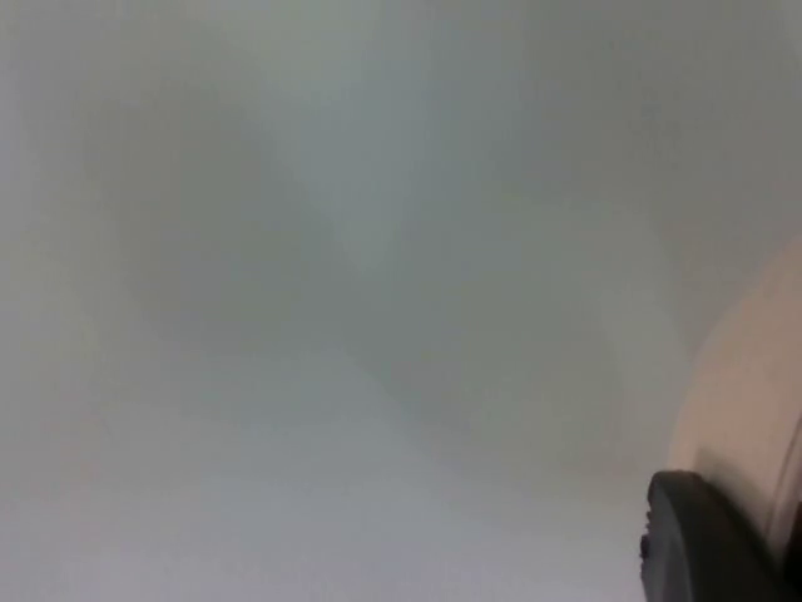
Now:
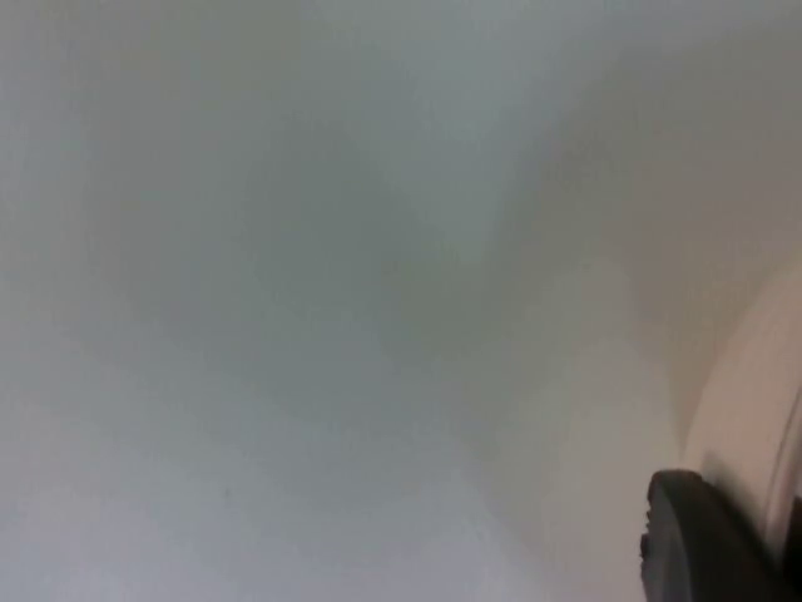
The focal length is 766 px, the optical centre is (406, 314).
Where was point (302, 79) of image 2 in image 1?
out of view
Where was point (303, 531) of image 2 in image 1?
out of view
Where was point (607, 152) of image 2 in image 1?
[138, 138]
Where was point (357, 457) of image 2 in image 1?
[3, 382]
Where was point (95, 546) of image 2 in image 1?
out of view
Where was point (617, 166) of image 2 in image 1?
[148, 146]
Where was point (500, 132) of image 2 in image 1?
[58, 135]
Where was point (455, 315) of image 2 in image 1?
[54, 269]
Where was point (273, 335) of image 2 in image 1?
out of view
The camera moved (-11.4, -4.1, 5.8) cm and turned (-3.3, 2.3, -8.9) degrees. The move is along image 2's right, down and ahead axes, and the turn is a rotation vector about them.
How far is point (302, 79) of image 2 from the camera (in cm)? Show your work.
In image 1: out of view, so can't triangulate
Estimated depth ~ 14.7 cm
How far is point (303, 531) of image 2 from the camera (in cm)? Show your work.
In image 1: out of view, so can't triangulate
Estimated depth ~ 16.1 cm
